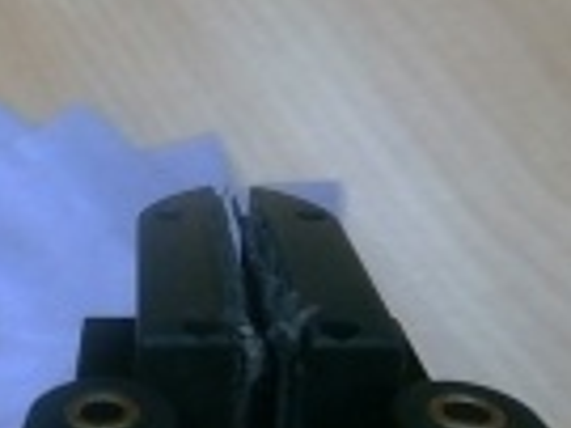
Relative to the camera, point (315,413) sits at a depth of 7.8 centimetres.
Relative to the camera, point (14,184) sits at a depth of 19.0 centimetres.
Relative to the camera, point (306,256) sits at a depth of 9.1 centimetres.
Relative to the camera, point (454,103) sits at a depth of 22.7 centimetres.
Relative to the camera, point (518,298) sits at a depth of 20.6 centimetres.
Relative to the camera, point (446,112) sits at a depth of 22.6 centimetres.
Looking through the camera, point (568,396) is about 19.7 centimetres away.
The vector from point (518,298) to point (315,413) has a length of 13.6 centimetres.
